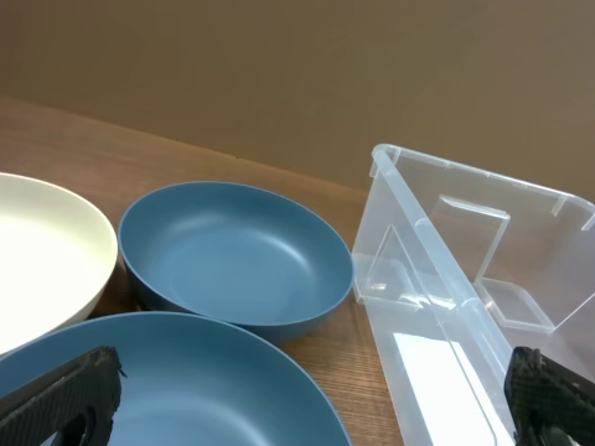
(1) Along the tool's pointing axis, how far past the tip is the container at (501,266) in inches? A rough figure will do. Number only.
Solution: 13
(2) After a 20 inches push forward along its pointing axis, is the end effector still shy of the blue bowl at (236,258)? Write 1 for yes and 0 for no.
Solution: 0
(3) Would the gripper still be short of the white bowl at (19,240) after advancing 4.3 inches in the direction it points? Write 1 for yes and 0 for no.
Solution: 1
(4) Quick one: lateral offset from the jaws to the container at (501,266) in inches? A rough figure will do. Number only. Count right as positive.
Solution: 8
(5) Tell me which way, left or right, the TCP should go for the white bowl at (19,240).
Solution: left
